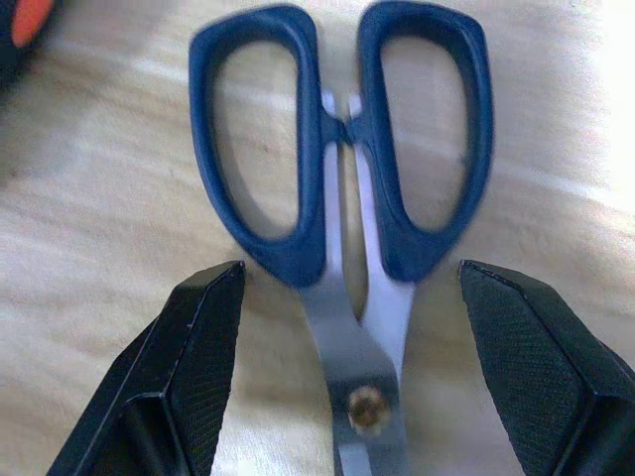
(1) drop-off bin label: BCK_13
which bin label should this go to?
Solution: It should go to the bin labelled BCK_13.
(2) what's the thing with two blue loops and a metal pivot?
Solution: a pair of scissors
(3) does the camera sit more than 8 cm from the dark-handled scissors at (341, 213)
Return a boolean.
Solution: true
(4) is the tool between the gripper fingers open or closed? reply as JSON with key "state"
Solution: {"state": "closed"}
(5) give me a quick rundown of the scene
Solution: A pair of scissors with blue handles lies on a light wood-grain surface, between two black gripper fingers. Part of a dark object with a red-orange patch shows in the top left corner.
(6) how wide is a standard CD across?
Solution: 120 mm
